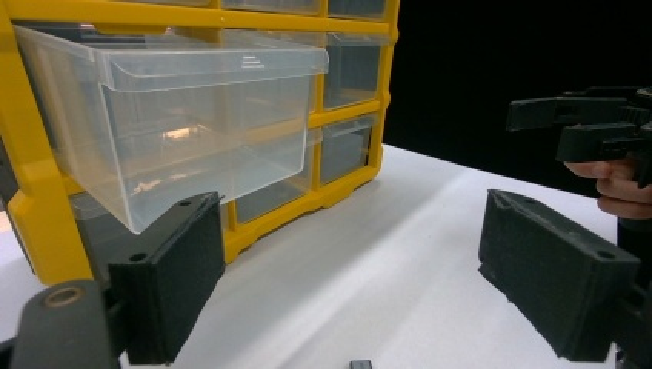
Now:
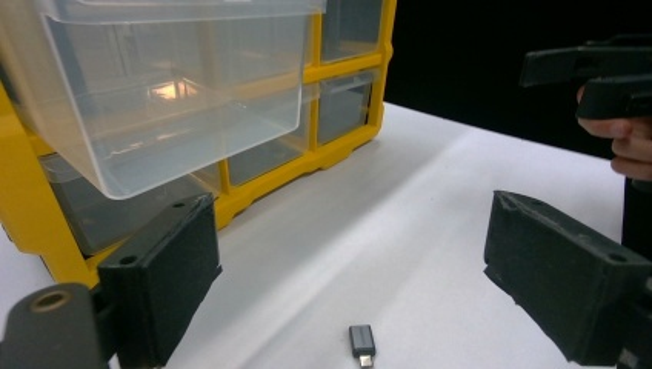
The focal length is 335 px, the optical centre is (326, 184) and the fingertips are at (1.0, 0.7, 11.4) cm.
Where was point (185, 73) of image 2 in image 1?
[199, 119]
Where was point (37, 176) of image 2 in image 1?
[66, 213]
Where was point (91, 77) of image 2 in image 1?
[118, 124]
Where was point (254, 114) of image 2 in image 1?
[262, 157]
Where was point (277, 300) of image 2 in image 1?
[279, 335]
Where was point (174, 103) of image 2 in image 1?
[189, 147]
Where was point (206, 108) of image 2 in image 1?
[219, 151]
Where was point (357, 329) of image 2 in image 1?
[358, 364]
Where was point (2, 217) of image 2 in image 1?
[30, 252]
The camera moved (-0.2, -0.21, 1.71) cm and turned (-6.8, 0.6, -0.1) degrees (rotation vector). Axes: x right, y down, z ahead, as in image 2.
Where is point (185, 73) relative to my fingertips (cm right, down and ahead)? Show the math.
Same point in image 1: (199, 119)
Lens distortion: small
Without the rotation = (199, 119) rotated by (6.8, -0.6, 0.1) degrees = (191, 76)
Shift in x = 191 − 185 = 6 px, too small to triangulate
Estimated depth ≈ 13.2 cm
Right of the camera = (x − centre x) × depth ÷ focal length = (185 − 326) × 13.2 ÷ 335 = -5.6 cm
Down from the camera = (y − centre y) × depth ÷ focal length = (73 − 184) × 13.2 ÷ 335 = -4.4 cm
Offset = (right, down, depth) − fingertips = (-5.6, -4.4, 13.2) − (1.0, 0.7, 11.4) = (-6.6, -5.1, 1.8) cm
If I closed now, would that point be between the fingertips? no
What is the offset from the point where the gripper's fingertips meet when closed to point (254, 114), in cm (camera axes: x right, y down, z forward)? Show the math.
Same point in image 1: (262, 157)
Lens distortion: small
Without the rotation = (262, 157) rotated by (6.8, -0.6, 0.1) degrees = (257, 116)
Shift in x = 257 − 254 = 3 px, too small to triangulate
Estimated depth ≈ 17.2 cm
Right of the camera = (x − centre x) × depth ÷ focal length = (254 − 326) × 17.2 ÷ 335 = -3.7 cm
Down from the camera = (y − centre y) × depth ÷ focal length = (114 − 184) × 17.2 ÷ 335 = -3.6 cm
Offset = (right, down, depth) − fingertips = (-3.7, -3.6, 17.2) − (1.0, 0.7, 11.4) = (-4.7, -4.3, 5.8) cm
If I closed now, would that point be between the fingertips? no
